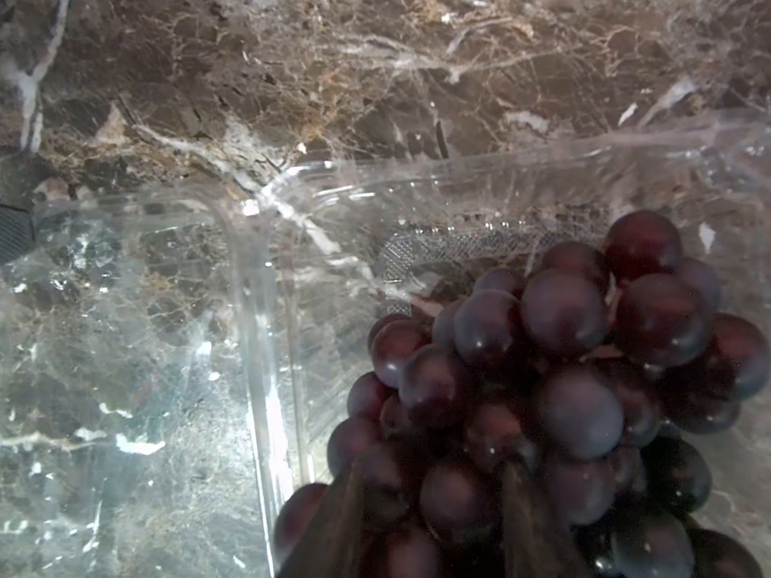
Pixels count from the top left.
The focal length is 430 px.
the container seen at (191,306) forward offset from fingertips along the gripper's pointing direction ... 8.1 centimetres
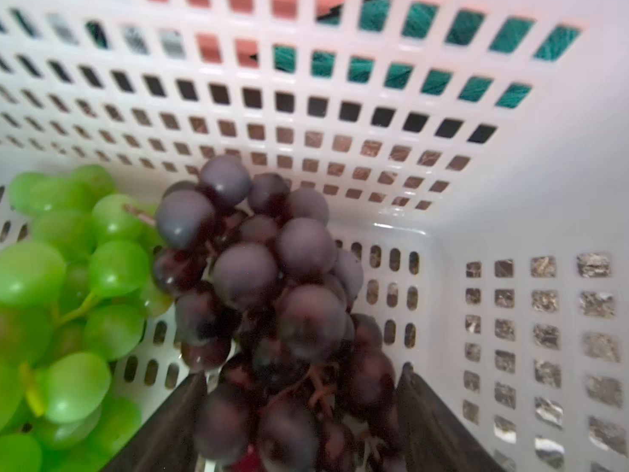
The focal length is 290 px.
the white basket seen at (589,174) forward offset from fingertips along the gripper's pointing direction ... 1.4 centimetres
